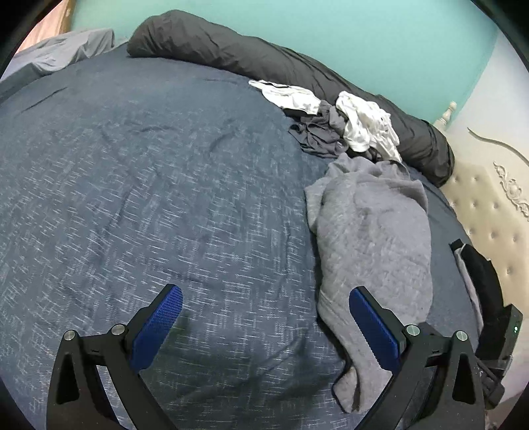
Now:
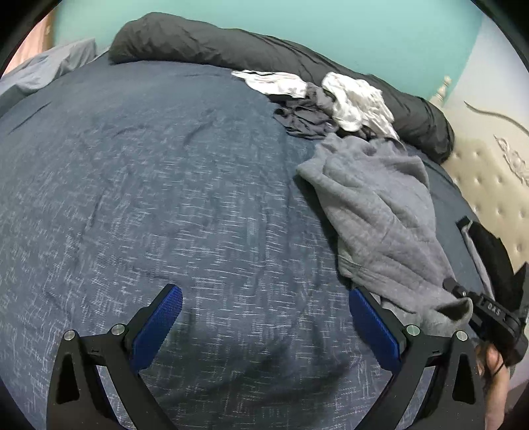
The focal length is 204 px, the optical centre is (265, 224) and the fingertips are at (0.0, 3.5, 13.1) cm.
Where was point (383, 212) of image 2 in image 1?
[383, 232]
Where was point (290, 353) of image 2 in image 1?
[306, 353]
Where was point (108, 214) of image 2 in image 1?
[136, 213]
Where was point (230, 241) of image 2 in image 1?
[256, 250]
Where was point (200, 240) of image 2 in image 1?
[229, 247]
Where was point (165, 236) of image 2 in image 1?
[196, 241]
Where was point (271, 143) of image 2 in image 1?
[288, 159]
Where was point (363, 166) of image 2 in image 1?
[369, 187]
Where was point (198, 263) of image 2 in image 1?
[228, 268]
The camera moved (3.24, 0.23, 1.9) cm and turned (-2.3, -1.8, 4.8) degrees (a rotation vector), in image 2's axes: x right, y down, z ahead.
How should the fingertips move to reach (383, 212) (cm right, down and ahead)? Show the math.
Match in image 1: (383, 232)
Lens distortion: too large to triangulate
Depth ≈ 17.0 cm
Right of the camera ≈ 11.2 cm
Down from the camera ≈ -1.2 cm
From the fingertips = (right, down, depth) − fingertips = (11.2, -1.2, 17.0) − (0.0, 3.5, 13.1) = (11.2, -4.7, 3.9) cm
If I closed now, would that point be between the fingertips? no
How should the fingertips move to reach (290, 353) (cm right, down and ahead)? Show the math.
Match in image 1: (306, 353)
Lens distortion: too large to triangulate
Depth ≈ 14.7 cm
Right of the camera ≈ 2.1 cm
Down from the camera ≈ 11.0 cm
From the fingertips = (right, down, depth) − fingertips = (2.1, 11.0, 14.7) − (0.0, 3.5, 13.1) = (2.1, 7.5, 1.6) cm
If I closed now, would that point be between the fingertips? no
